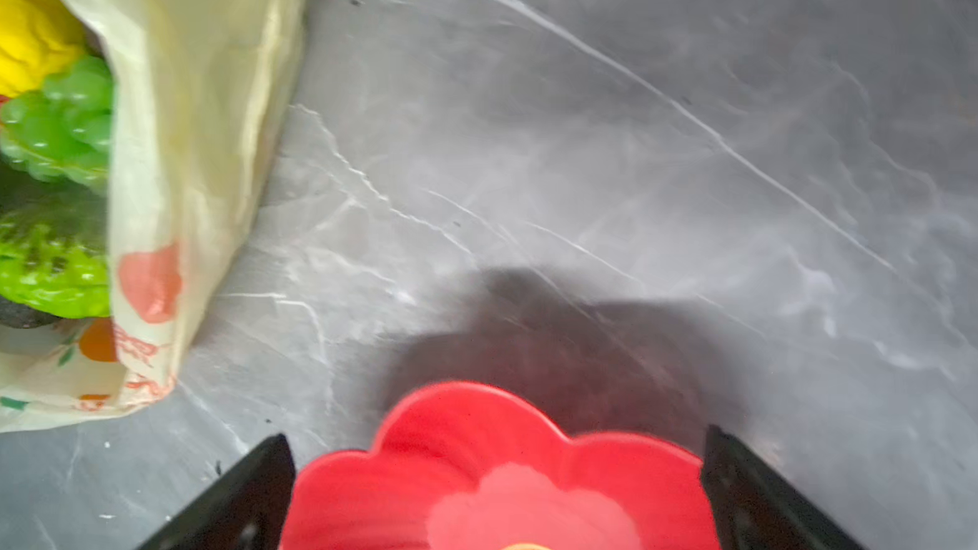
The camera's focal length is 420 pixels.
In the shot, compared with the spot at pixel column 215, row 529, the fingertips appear higher.
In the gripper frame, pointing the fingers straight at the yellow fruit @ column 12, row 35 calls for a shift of 245 mm to the left and 71 mm up.
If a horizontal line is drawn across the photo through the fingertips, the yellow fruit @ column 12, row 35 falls above it.
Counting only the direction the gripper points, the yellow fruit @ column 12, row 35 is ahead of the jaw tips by 167 mm.
